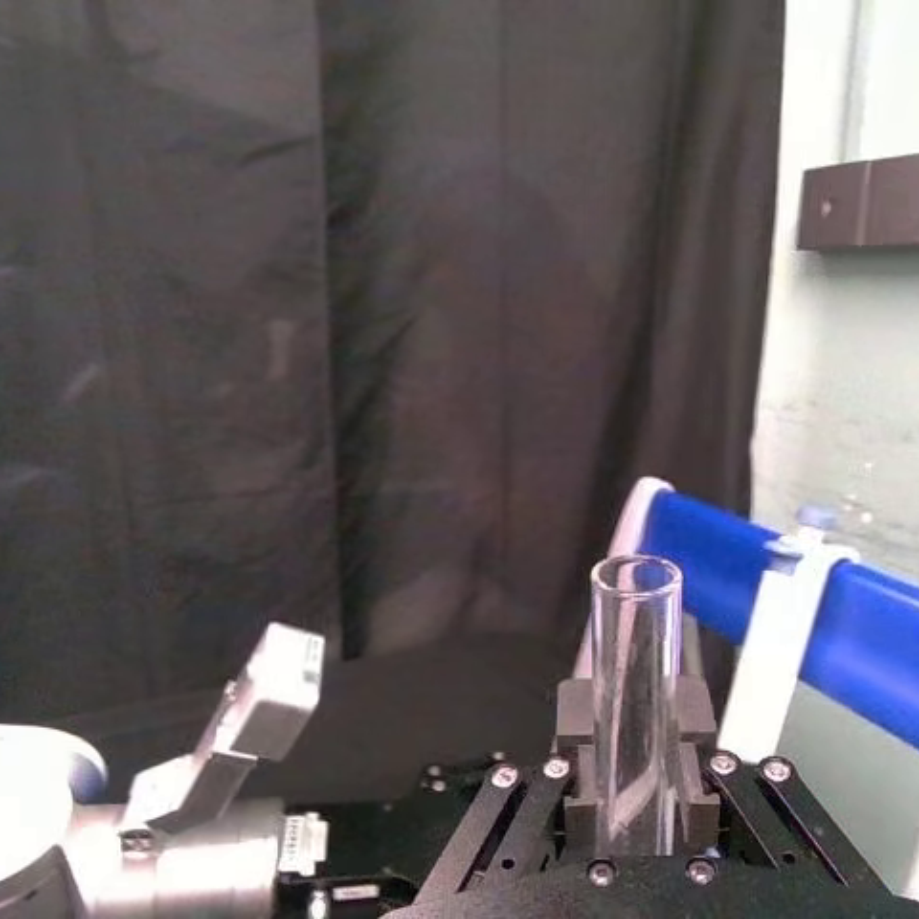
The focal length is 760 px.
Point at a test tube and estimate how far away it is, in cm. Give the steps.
Pixel: (638, 828)
Edges: (594, 705), (674, 705)
Size in pixels = 674 − 594 = 80 px
Real size ≈ 1.5 cm
Distance = focal length × real size / size in pixels = 760 × 1.5 / 80 = 14.2 cm
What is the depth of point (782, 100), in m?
0.832
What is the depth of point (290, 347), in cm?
69.2
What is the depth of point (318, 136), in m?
0.652
